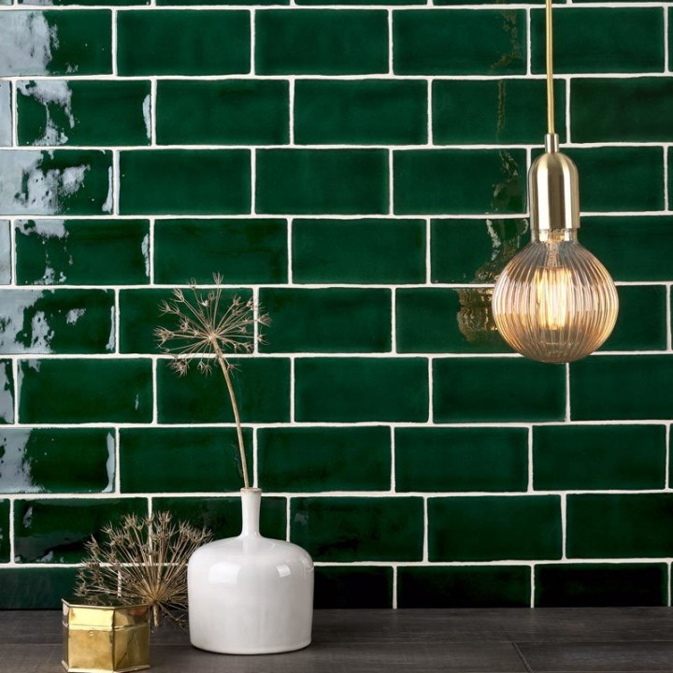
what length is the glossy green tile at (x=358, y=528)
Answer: 0.15 m.
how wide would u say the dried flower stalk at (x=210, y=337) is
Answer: 0.13 m.
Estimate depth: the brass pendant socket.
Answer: 1.45 m.
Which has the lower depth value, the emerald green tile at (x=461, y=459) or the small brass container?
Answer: The small brass container.
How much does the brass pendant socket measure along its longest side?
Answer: 0.10 m.
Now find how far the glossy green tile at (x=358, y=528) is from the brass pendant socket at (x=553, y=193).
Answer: 0.47 m.
